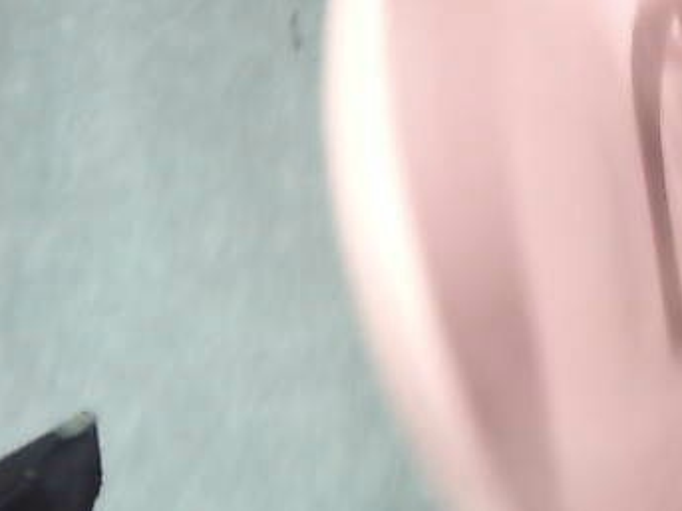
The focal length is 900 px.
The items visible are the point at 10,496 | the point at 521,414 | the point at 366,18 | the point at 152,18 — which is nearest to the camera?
the point at 10,496

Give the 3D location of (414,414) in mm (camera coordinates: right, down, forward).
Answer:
(13, 29, 164)

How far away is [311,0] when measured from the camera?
380 millimetres

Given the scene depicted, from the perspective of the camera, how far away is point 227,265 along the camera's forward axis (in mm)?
376

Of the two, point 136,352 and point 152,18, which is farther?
point 152,18

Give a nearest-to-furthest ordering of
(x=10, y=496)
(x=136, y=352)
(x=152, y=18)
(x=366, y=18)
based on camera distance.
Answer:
(x=10, y=496)
(x=366, y=18)
(x=136, y=352)
(x=152, y=18)

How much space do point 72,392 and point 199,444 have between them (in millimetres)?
67

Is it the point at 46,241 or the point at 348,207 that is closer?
the point at 348,207

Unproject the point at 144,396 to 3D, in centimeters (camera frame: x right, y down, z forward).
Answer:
(-7.9, 5.7, 38.3)

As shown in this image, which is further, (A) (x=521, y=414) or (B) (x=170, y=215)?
(B) (x=170, y=215)

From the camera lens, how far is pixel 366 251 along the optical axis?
161 millimetres

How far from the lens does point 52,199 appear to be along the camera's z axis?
42.3 cm

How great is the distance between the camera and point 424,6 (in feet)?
0.668

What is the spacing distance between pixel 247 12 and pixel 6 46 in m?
0.132

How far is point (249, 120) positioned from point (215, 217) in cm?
4.3

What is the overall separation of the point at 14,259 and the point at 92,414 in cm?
8.5

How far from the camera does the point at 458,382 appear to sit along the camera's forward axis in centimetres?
16.1

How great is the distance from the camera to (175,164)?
0.396m

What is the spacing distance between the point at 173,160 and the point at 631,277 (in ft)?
0.722

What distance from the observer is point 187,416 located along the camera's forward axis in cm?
37.2

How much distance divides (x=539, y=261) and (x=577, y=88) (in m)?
0.056

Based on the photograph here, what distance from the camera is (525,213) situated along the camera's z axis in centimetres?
22.4

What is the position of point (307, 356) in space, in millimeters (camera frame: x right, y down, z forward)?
(-13, 39, 353)
